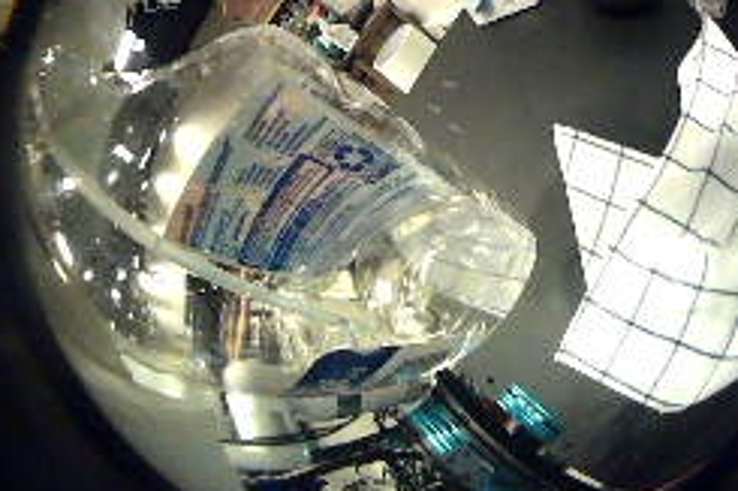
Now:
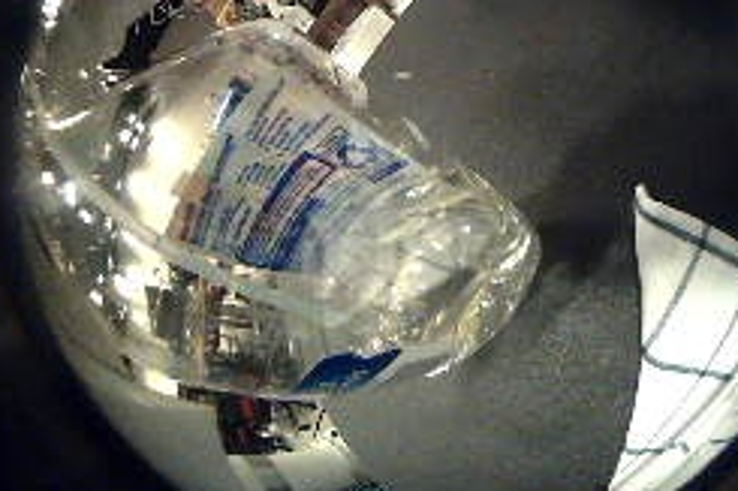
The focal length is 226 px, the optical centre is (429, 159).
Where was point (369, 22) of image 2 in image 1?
[409, 40]
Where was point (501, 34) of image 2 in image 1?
[506, 61]
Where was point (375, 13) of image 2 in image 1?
[411, 32]
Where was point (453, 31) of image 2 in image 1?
[479, 58]
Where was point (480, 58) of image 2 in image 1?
[495, 76]
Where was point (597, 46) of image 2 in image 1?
[552, 68]
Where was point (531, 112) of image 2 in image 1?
[518, 102]
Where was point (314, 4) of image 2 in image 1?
[355, 21]
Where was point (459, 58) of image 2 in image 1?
[483, 75]
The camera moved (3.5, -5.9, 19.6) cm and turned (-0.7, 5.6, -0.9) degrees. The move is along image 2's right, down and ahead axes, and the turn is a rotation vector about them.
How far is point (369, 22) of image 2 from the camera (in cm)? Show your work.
In image 1: (409, 40)
Lens distortion: too large to triangulate
Depth ≈ 74.7 cm
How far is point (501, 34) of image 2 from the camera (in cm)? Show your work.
In image 1: (506, 61)
Lens distortion: too large to triangulate
Depth ≈ 20.8 cm
